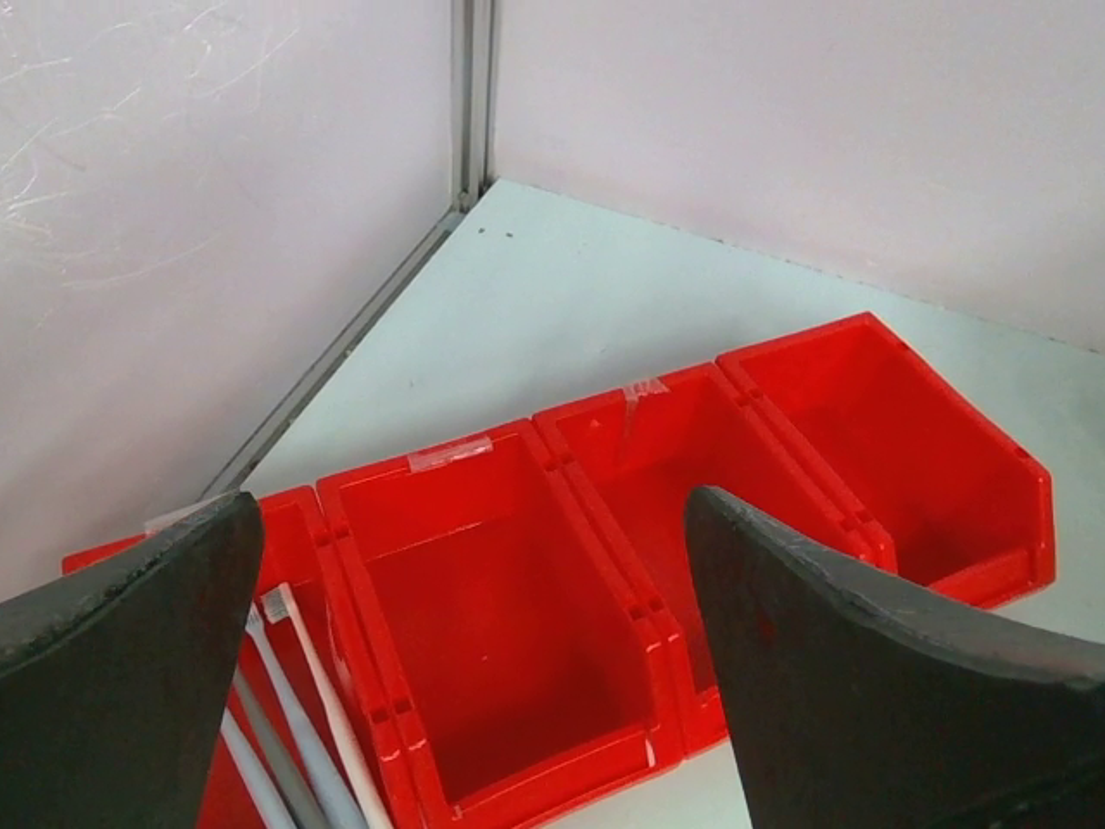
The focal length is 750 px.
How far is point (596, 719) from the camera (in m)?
0.374
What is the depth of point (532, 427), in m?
0.401
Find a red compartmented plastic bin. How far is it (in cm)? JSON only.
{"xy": [886, 436], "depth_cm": 47.5}
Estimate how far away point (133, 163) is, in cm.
36.8
